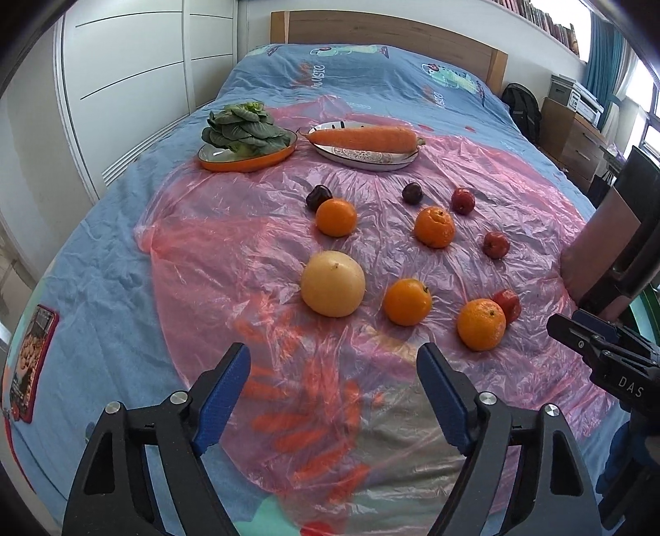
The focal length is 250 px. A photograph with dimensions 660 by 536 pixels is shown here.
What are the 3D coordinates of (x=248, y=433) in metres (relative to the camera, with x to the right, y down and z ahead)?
(-0.053, 0.099, 0.134)

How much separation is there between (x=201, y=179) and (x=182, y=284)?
18.8 centimetres

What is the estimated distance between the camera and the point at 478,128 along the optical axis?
0.68 meters

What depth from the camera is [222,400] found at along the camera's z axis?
0.08 metres

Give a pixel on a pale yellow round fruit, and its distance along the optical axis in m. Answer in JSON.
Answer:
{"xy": [332, 283], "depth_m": 0.182}

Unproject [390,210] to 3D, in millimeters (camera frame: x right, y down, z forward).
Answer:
(68, -78, 279)

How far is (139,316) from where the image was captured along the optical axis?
0.18 metres

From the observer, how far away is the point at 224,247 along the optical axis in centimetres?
21.4

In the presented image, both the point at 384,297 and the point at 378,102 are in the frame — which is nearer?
the point at 384,297

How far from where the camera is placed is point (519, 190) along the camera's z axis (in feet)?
1.12

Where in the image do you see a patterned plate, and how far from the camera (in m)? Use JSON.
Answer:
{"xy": [367, 156], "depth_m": 0.357}

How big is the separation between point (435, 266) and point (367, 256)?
0.07 metres

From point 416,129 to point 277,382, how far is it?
534 mm

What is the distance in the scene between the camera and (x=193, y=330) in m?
0.17

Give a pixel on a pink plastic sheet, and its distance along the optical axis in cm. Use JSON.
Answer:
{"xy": [248, 264], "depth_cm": 20.5}

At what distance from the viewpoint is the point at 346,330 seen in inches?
7.27

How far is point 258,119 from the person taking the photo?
0.33 metres

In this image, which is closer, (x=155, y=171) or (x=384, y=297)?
(x=384, y=297)

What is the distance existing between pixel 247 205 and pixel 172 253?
9.7cm

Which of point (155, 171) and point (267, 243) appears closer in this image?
point (267, 243)
